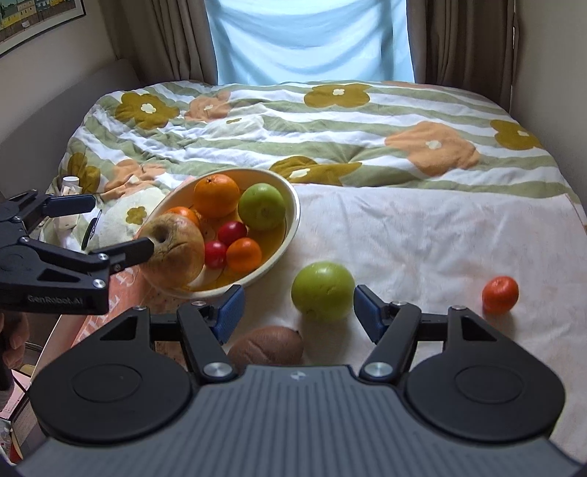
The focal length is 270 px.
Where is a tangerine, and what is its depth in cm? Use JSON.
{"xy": [217, 194], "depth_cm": 31.7}
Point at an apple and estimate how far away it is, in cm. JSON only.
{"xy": [323, 288], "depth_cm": 21.2}
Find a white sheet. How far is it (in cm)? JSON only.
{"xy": [429, 249], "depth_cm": 27.2}
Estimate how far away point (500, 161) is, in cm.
62.0
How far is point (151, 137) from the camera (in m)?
0.984
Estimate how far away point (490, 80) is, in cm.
98.8
